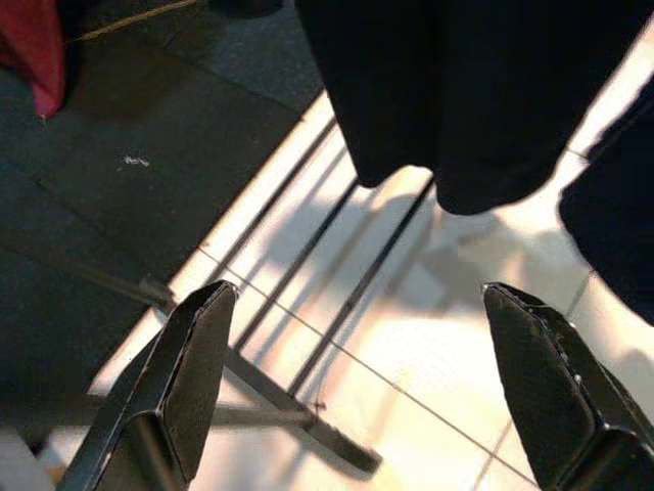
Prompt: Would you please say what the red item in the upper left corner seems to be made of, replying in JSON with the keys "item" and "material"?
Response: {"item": "red item", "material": "fabric"}

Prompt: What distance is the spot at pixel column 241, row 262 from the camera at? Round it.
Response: ~80 cm

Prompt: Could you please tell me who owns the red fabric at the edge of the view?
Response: Can't tell from the photo.

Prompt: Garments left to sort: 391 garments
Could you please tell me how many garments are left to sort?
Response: 391 garments

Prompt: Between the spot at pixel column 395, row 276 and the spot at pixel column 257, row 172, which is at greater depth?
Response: the spot at pixel column 257, row 172

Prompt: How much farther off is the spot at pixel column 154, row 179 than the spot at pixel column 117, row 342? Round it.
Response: ~13 cm

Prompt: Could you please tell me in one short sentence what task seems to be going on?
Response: The gripper seems to be handling or approaching dark garments hanging above the floor.

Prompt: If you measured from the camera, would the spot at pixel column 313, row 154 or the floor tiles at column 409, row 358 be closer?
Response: the floor tiles at column 409, row 358

